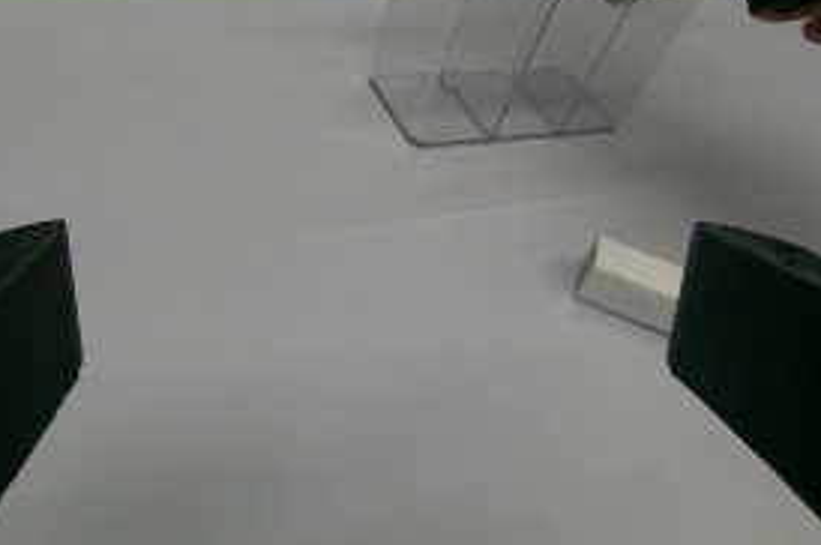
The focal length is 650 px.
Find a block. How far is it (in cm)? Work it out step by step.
Pixel: (624, 282)
Opposite edges: (618, 316), (642, 252)
Apparent span = sqrt((642 - 618)^2 + (316 - 252)^2) = 68 px
Actual span ≈ 2.7 cm
Distance from the camera = focal length * actual span / apparent span = 650 * 2.7 / 68 = 25.8 cm
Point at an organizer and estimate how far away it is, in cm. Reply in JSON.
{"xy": [513, 31], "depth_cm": 27.2}
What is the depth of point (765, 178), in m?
0.34
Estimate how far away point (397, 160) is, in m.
0.29
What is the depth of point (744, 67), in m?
0.44
